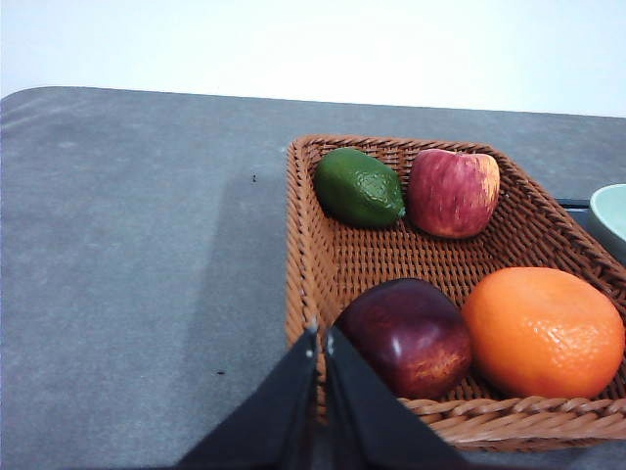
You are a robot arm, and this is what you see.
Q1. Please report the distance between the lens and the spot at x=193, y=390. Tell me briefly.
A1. About 246mm.

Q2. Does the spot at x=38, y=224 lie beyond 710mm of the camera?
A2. Nope

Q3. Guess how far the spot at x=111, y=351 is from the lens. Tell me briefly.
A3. I'd estimate 263mm.

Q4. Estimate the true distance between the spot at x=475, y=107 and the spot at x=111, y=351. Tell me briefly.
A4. Close to 663mm.

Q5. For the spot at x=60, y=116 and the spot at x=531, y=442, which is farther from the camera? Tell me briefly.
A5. The spot at x=60, y=116.

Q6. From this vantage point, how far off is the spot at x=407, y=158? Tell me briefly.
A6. I'd say 413mm.

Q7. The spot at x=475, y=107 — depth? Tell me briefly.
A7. It's 735mm away.

